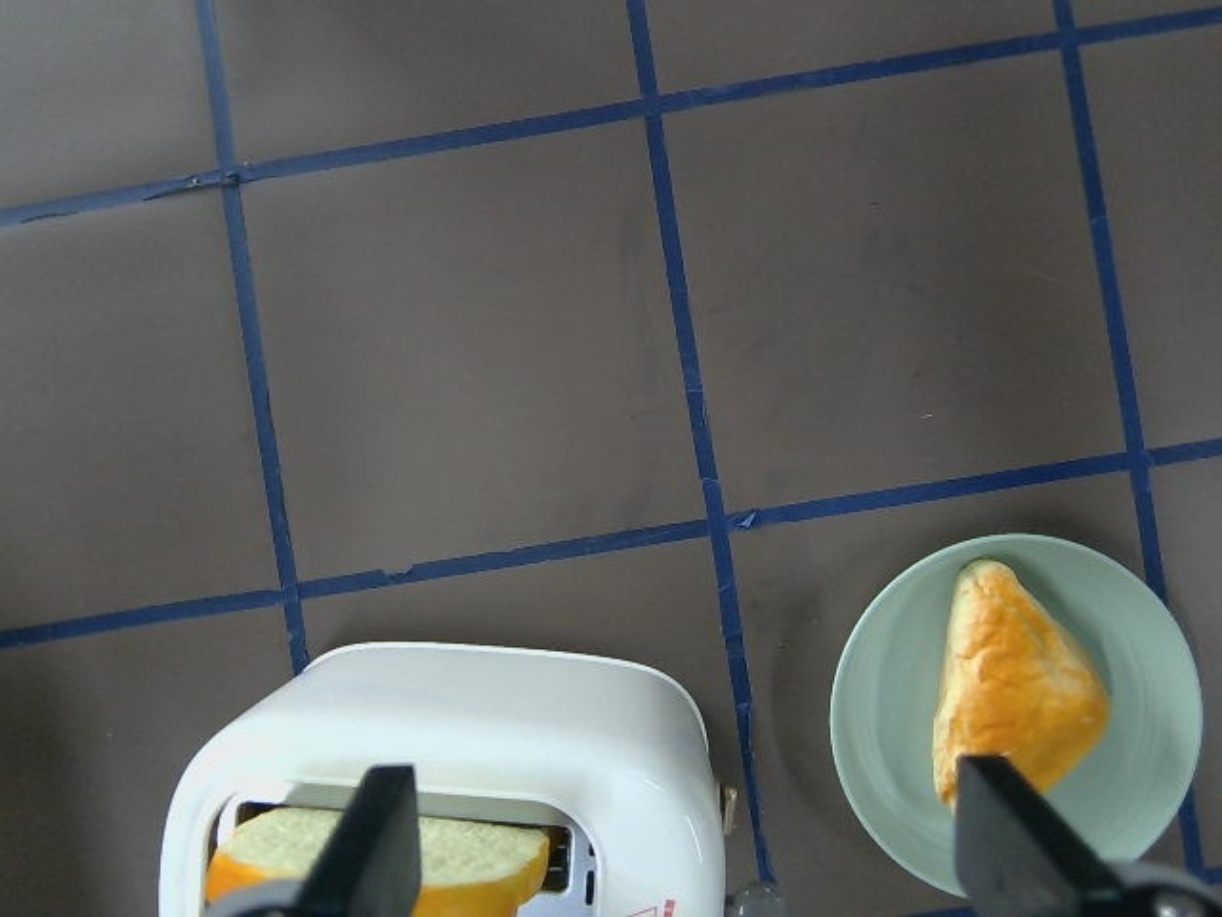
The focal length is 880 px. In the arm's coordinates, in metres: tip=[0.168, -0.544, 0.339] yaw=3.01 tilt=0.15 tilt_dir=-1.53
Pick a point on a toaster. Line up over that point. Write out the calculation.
Toaster: at (575, 746)
Spot straight below the gripper: (656, 593)
Error right in the image ≈ -0.034 m
Error up in the image ≈ -0.045 m
Image right, in the arm's axes = (cos(yaw), sin(yaw)) = (cos(3.01), sin(3.01)) = (-0.991, 0.131)
Image up, in the arm's axes = (-sin(yaw), cos(yaw)) = (-0.131, -0.991)
Move = error right × image right + error up × image up = -0.034 × (-0.991, 0.131) + (-0.045) × (-0.131, -0.991) = (0.040, 0.040) m
New position = tip + move = (0.168, -0.544) + (0.040, 0.040) = (0.208, -0.504) m
Distance to move = √(0.040² + 0.040²) = 0.057 m
Lined up to begin with (within 0.02 m)? 0.057 ≥ 0.02, so no
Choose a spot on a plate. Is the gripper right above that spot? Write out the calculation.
Plate: at (1121, 797)
Spot straight below the gripper: (656, 593)
Error right in the image ≈ 0.258 m
Error up in the image ≈ -0.118 m
Image right, in the arm's axes = (cos(yaw), sin(yaw)) = (cos(3.01), sin(3.01)) = (-0.991, 0.131)
Image up, in the arm's axes = (-sin(yaw), cos(yaw)) = (-0.131, -0.991)
Move = error right × image right + error up × image up = 0.258 × (-0.991, 0.131) + (-0.118) × (-0.131, -0.991) = (-0.240, 0.151) m
New position = tip + move = (0.168, -0.544) + (-0.240, 0.151) = (-0.072, -0.393) m
Distance to move = √((-0.240)² + 0.151²) = 0.284 m
Lined up (within 0.02 m)? 0.284 ≥ 0.02, so no
